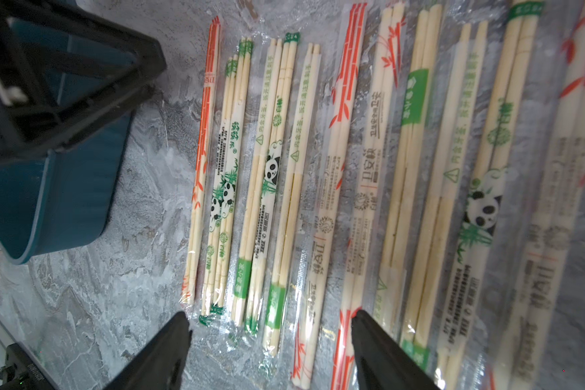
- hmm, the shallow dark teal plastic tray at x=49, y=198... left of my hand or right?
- left
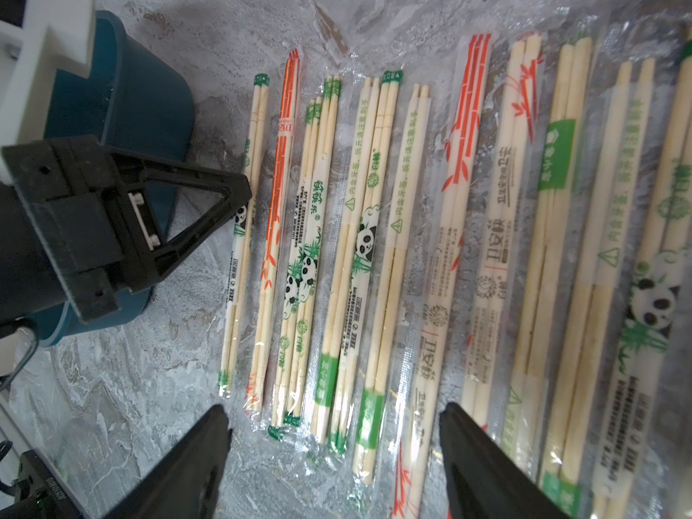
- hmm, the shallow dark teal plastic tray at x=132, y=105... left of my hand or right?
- left
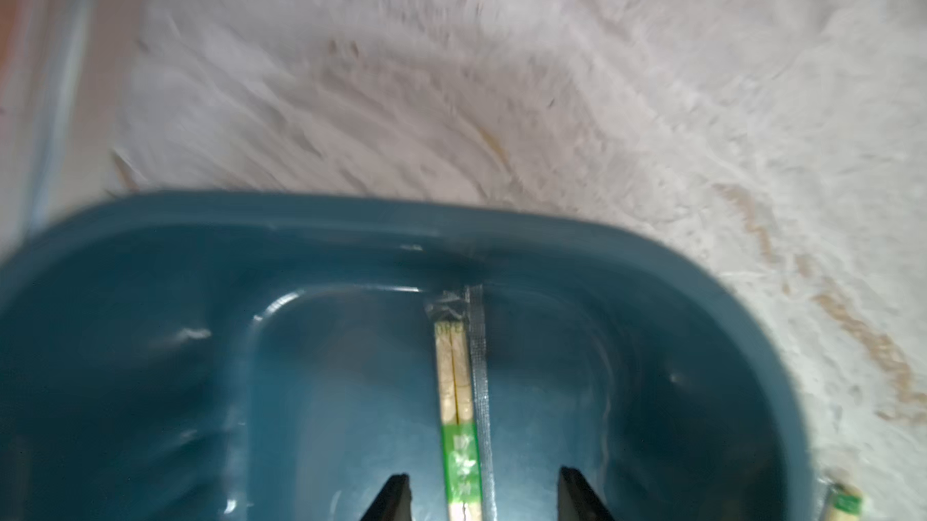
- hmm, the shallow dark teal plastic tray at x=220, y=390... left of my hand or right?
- left
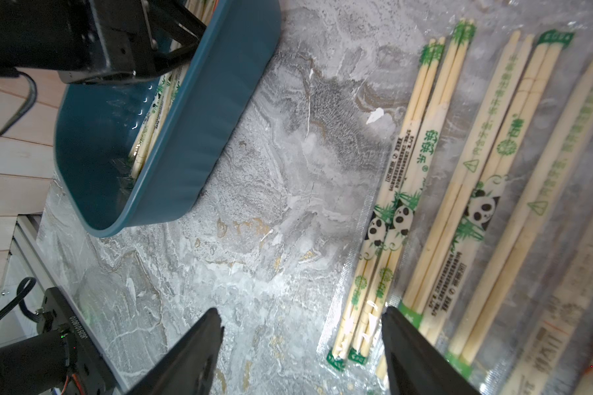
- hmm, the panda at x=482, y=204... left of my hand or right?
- right
